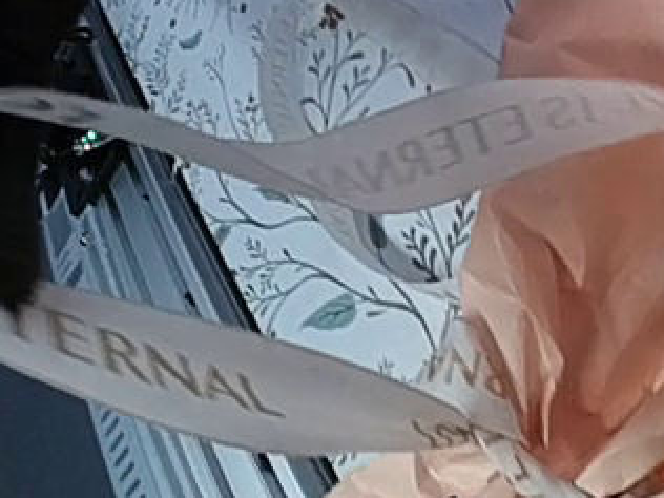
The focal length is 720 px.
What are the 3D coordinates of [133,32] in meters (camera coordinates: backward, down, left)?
(-0.528, -0.168, 0.155)

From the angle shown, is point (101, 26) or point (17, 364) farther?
point (101, 26)

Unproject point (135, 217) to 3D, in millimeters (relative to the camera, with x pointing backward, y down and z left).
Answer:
(-452, -19, 127)

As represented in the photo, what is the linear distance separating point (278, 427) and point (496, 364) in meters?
0.076

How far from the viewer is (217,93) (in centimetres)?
41.9

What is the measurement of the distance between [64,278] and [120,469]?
166 millimetres

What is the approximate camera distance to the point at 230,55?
1.382 ft

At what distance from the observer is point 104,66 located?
1.808ft

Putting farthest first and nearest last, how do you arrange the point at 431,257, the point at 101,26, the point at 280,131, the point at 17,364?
1. the point at 101,26
2. the point at 280,131
3. the point at 431,257
4. the point at 17,364

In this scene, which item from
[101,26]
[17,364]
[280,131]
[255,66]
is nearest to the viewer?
[17,364]

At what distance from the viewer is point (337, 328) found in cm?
30.9

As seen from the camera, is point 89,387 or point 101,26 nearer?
point 89,387

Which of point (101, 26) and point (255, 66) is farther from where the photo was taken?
point (101, 26)

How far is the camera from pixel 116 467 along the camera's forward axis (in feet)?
1.300

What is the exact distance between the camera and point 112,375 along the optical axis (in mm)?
94

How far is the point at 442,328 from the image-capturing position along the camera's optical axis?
0.890 ft

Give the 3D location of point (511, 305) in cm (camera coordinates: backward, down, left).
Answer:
(-16.9, 1.4, -4.3)

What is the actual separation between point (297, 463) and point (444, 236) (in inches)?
4.62

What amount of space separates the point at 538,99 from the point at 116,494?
1.130ft

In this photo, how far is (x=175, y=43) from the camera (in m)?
0.476

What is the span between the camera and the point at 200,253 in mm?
395

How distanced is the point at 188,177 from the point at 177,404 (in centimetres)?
33.2

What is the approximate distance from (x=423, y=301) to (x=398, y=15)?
0.457 ft
